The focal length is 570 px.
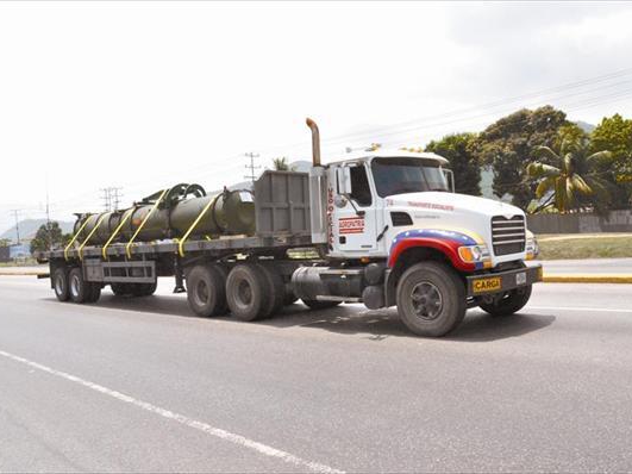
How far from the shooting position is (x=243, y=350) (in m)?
7.63

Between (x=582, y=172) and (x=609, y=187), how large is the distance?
2.79 meters

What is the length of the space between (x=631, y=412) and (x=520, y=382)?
3.51 feet

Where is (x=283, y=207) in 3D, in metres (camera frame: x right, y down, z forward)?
(-0.58, -0.53, 10.36)

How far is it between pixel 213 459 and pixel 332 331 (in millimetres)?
4803

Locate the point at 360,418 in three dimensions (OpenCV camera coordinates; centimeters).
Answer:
(36, 147, 463)

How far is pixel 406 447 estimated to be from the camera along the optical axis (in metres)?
4.00

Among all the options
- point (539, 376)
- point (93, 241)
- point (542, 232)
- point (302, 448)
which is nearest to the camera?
point (302, 448)

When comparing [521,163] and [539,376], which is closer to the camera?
[539,376]

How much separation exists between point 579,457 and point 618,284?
1025cm

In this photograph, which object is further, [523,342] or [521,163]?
[521,163]

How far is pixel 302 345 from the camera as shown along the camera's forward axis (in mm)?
7754

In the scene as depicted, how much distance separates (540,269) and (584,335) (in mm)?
1555

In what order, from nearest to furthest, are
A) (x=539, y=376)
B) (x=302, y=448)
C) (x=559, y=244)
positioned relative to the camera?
(x=302, y=448) < (x=539, y=376) < (x=559, y=244)

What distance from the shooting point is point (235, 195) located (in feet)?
35.1

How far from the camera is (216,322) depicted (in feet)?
34.1

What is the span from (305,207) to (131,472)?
7.12m

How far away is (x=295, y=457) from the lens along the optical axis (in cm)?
395

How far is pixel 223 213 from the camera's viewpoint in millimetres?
10837

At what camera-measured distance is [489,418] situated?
4422 millimetres

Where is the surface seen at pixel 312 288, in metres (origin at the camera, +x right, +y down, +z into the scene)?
(-0.06, 0.86, 9.56)

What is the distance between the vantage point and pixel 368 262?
9.07 metres

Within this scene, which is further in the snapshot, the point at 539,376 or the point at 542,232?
the point at 542,232
